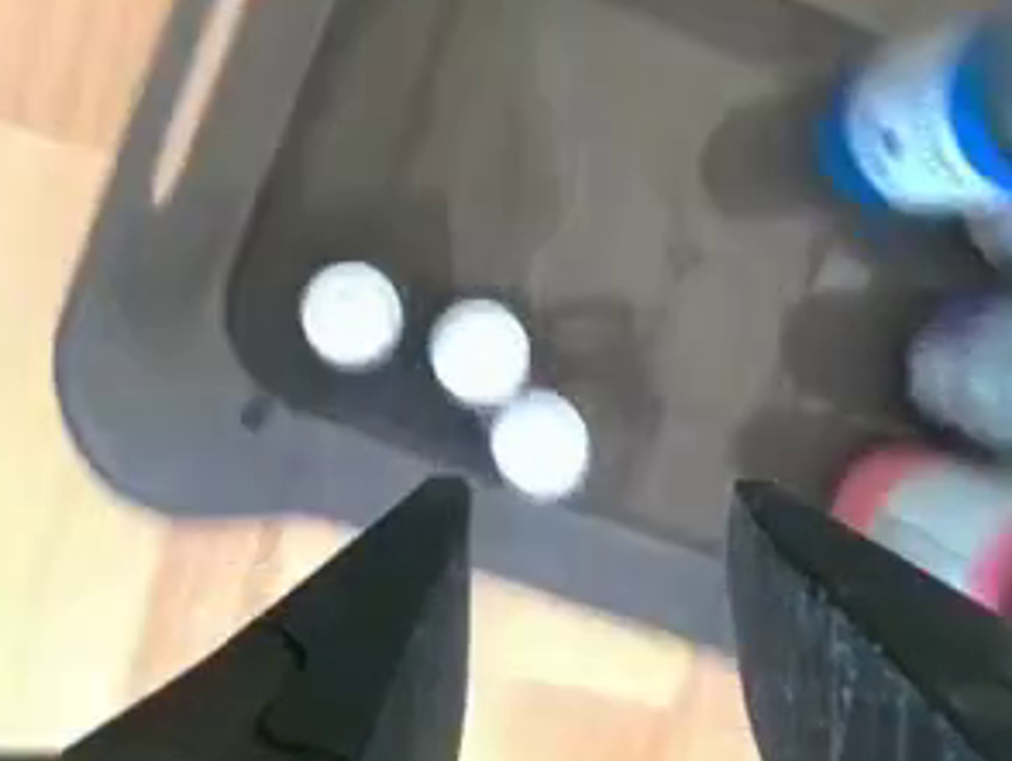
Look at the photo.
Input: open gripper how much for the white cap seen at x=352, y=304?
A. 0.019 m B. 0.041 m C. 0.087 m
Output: A. 0.019 m
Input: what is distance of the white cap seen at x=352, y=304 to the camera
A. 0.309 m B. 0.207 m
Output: B. 0.207 m
